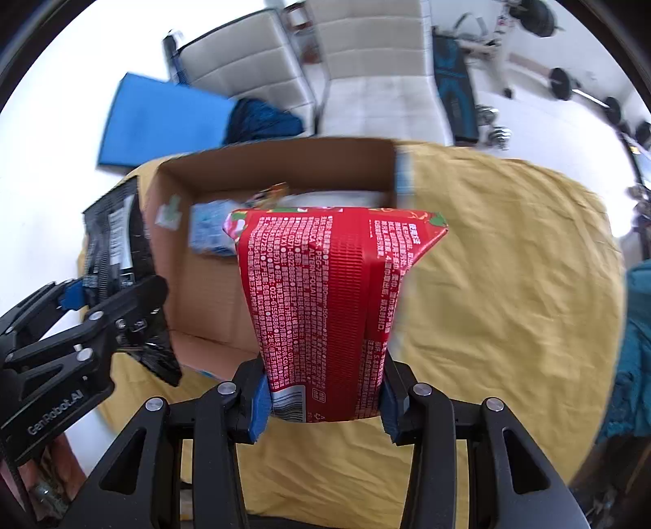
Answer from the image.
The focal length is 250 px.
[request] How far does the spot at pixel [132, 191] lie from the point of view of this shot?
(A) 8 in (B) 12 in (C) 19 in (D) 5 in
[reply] D
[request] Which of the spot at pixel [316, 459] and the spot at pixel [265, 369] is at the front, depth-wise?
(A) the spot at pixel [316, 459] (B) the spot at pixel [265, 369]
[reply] B
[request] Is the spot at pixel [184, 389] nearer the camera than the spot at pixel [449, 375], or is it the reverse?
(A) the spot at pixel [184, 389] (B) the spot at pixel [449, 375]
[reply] B
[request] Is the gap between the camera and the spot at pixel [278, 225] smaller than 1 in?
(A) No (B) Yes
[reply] A
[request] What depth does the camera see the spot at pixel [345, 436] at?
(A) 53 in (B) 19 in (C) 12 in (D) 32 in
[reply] C
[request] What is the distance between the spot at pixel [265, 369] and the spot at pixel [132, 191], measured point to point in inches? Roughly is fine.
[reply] 6 in
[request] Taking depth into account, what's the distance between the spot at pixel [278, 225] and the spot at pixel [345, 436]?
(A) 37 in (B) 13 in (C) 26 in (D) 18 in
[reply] B
